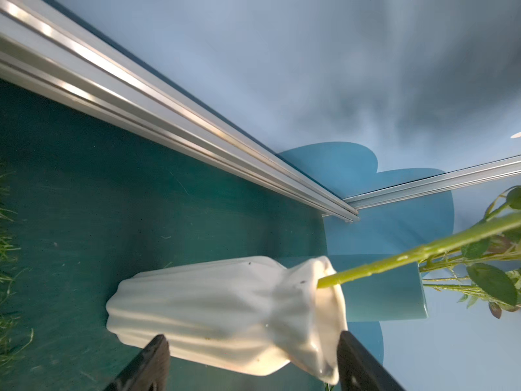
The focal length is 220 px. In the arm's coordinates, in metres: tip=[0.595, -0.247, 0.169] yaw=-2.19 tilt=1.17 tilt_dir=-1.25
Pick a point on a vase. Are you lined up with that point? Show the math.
Vase: at (225, 304)
Where the gripper would land if it went straight down: (235, 333)
Offset right in the image ≈ 0.000 m
Offset up in the image ≈ 0.011 m
Image right, in the arm's axes = (cos(yaw), sin(yaw)) = (cos(-2.19), sin(-2.19)) = (-0.580, -0.814)
Image up, in the arm's axes = (-sin(yaw), cos(yaw)) = (0.814, -0.580)
Move = offset right * image right + offset up * image up = 0.000 * (-0.580, -0.814) + 0.011 * (0.814, -0.580) = (0.009, -0.006) m
New position = tip + move = (0.595, -0.247) + (0.009, -0.006) = (0.604, -0.253) m
Length of the move = sqrt(0.009^2 + (-0.006)^2) = 0.011 m
Lined up (within 0.02 m)? 0.011 < 0.02, so yes
